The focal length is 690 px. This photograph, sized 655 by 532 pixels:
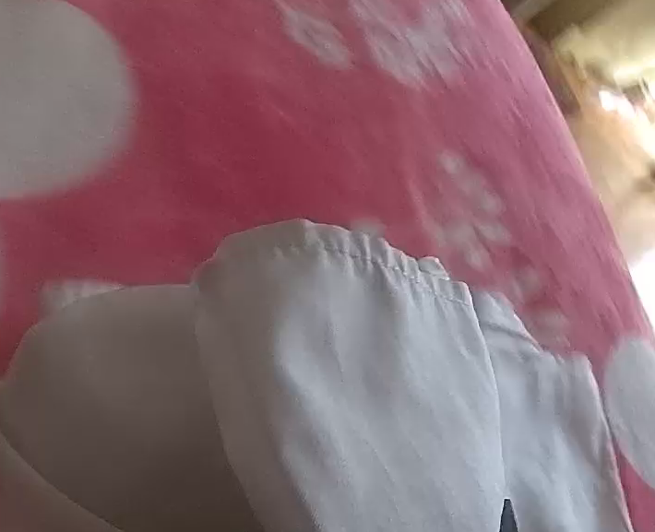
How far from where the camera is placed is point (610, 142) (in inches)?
70.57

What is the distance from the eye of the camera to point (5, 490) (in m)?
0.15

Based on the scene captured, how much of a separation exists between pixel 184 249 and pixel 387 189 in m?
0.11

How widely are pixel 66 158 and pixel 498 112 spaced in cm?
26.5

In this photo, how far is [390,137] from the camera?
0.33m

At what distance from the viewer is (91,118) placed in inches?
9.44

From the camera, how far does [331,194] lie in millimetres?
288

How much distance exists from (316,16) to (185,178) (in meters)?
0.14

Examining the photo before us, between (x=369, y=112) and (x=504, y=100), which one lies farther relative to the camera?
(x=504, y=100)

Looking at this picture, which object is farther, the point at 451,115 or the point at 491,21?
the point at 491,21

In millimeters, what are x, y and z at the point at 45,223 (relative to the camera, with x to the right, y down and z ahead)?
(-93, -15, 211)

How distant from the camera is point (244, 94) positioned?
289 mm

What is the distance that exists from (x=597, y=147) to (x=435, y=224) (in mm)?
1593

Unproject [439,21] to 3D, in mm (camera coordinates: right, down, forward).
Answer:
(65, -157, 415)

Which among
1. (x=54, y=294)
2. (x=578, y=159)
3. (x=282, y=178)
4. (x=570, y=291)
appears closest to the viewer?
(x=54, y=294)

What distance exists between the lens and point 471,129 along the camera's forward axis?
1.226 ft

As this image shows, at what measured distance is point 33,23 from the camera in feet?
0.80

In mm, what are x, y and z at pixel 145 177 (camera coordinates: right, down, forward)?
(-66, -32, 242)

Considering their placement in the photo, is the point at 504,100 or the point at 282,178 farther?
the point at 504,100

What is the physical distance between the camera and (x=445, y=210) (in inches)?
12.79

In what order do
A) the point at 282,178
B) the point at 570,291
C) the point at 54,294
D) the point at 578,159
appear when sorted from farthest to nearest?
the point at 578,159
the point at 570,291
the point at 282,178
the point at 54,294

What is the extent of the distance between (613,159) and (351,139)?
1654 mm

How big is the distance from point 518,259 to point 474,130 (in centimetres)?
8.3
